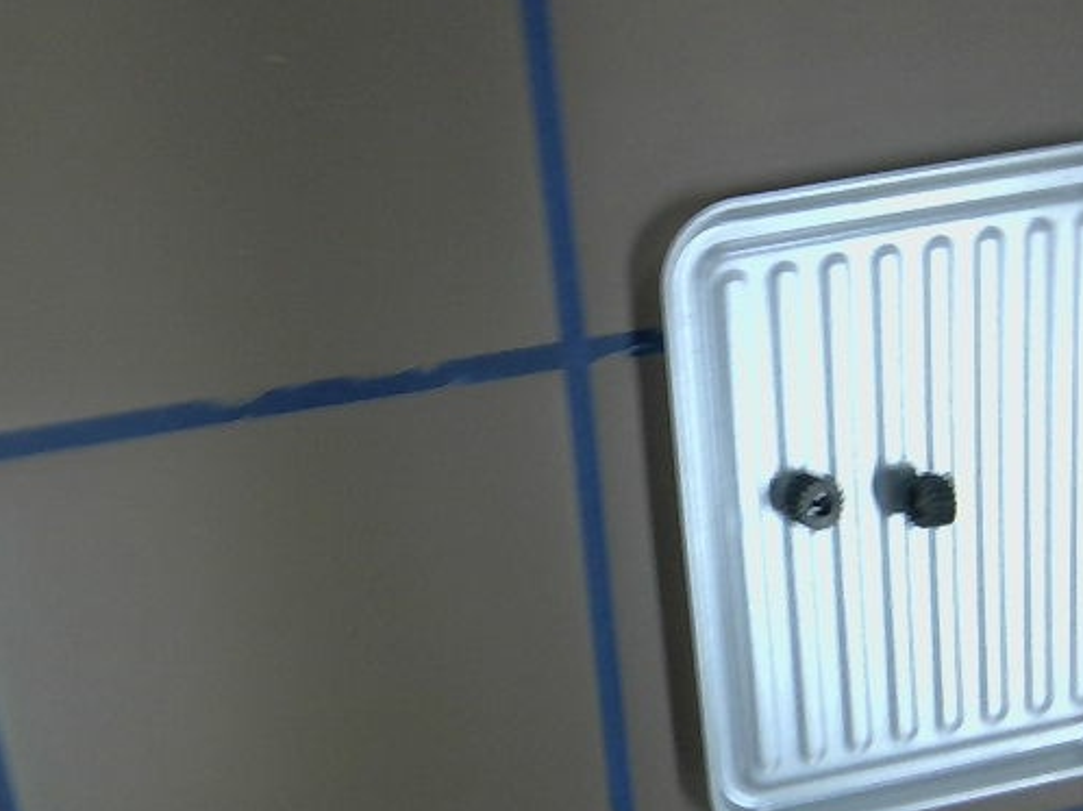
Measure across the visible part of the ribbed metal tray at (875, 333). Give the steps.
Real size ≈ 26.4 cm
Edges: (897, 172), (955, 800)
Size in pixels = √((955 - 897)² + (800 - 172)²) = 631 px
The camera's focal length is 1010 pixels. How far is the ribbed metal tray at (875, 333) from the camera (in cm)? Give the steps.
Distance = focal length · real size / size in pixels = 1010 · 26.4 / 631 = 42.3 cm
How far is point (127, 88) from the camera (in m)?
0.339
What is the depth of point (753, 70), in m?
0.359
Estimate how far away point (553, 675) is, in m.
0.407
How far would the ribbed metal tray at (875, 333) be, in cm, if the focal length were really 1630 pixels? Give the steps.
Distance = focal length · real size / size in pixels = 1630 · 26.4 / 631 = 68.2 cm
